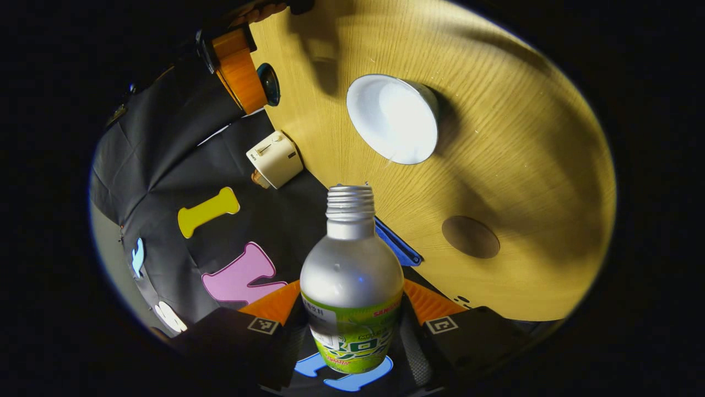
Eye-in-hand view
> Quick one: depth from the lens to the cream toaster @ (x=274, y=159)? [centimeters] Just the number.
45.6
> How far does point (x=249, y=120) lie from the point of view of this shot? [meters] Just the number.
0.610
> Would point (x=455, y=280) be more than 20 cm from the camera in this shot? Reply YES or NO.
YES
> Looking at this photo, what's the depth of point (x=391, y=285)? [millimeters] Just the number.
85
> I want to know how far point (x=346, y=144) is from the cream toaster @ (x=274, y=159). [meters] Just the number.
0.274
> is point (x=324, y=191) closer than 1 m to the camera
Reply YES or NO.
YES
